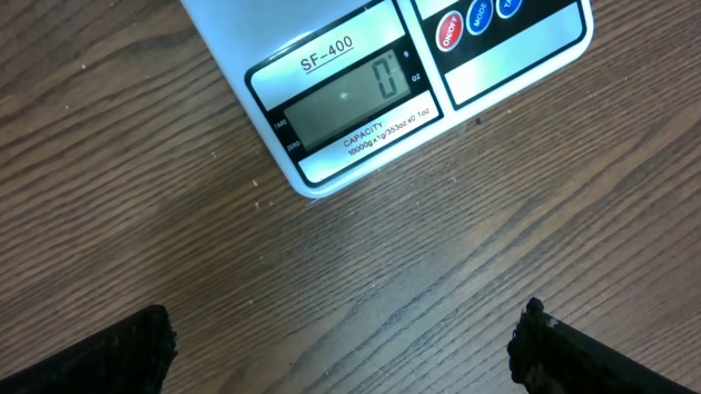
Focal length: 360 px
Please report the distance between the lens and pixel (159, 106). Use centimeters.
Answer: 16.1
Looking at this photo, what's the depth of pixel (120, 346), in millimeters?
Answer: 75
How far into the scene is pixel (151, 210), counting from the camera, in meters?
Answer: 0.170
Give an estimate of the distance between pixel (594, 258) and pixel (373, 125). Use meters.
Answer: 0.150
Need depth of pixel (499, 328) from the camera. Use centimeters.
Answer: 20.4
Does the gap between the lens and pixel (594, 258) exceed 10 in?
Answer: No.
